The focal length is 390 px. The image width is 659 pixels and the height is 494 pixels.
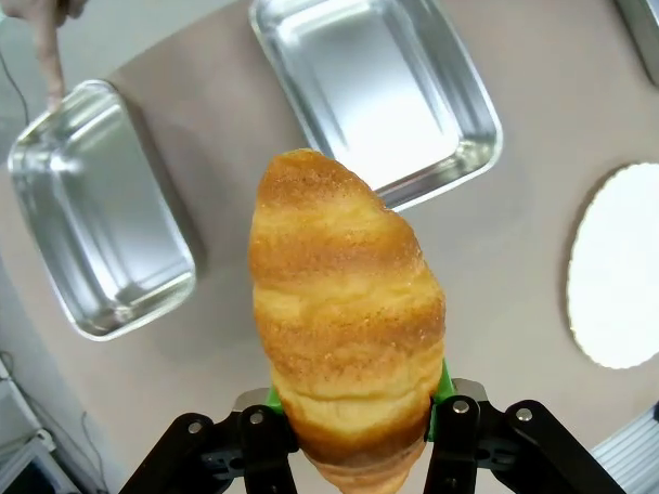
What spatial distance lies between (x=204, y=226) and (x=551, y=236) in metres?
0.308

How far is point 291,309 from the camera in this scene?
0.102m

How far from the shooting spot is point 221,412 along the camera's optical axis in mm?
346

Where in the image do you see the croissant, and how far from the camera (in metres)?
[346,316], 0.099 metres

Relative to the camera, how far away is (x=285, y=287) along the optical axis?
102 mm

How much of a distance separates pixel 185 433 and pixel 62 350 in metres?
0.338

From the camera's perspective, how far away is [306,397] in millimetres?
102

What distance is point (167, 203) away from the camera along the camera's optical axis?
26.3cm

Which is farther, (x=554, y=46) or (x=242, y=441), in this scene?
(x=554, y=46)

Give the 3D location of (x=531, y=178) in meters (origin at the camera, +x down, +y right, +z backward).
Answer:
(-0.062, 0.178, -0.313)

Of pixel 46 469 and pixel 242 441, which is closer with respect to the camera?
pixel 242 441

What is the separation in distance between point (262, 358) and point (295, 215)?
26.3 centimetres

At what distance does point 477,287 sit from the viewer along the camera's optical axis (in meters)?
0.329

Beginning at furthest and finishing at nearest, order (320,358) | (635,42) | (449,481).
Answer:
(635,42), (320,358), (449,481)

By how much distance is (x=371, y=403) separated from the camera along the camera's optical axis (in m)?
0.100

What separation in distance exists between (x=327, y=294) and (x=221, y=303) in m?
0.248

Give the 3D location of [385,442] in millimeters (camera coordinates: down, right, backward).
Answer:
(57, 16, -104)

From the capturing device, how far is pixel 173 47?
0.286 metres
